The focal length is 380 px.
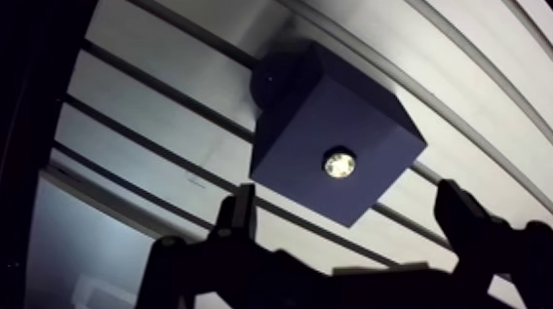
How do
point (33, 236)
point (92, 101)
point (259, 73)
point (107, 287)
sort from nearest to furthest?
point (259, 73) < point (92, 101) < point (33, 236) < point (107, 287)

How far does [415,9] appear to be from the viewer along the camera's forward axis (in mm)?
230

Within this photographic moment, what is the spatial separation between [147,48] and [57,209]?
18.5 centimetres

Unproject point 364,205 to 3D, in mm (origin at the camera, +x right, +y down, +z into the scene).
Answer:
(54, 31, 224)

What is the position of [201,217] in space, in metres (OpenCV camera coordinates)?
(-0.066, 0.056, 0.324)

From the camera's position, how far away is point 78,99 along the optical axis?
0.264 metres

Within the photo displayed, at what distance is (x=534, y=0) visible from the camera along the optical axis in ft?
0.702

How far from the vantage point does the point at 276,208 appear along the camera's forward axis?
322 millimetres

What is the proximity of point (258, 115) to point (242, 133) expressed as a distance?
0.073ft

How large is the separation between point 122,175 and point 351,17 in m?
0.223

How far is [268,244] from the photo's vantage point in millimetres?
341

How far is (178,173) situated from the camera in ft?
0.983

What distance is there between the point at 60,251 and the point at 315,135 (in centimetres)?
31.0

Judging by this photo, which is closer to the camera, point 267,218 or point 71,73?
point 71,73

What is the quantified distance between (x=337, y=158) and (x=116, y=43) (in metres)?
0.172

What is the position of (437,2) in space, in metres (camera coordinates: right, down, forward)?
(0.109, -0.103, 0.222)

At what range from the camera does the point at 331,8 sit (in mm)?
228

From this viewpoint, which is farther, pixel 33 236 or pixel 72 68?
pixel 33 236

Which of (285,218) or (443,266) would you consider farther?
(443,266)

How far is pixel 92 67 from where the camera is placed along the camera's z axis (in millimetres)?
251

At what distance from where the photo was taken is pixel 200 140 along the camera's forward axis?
0.283 metres

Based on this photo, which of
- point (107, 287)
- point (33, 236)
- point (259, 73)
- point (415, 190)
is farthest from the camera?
point (107, 287)
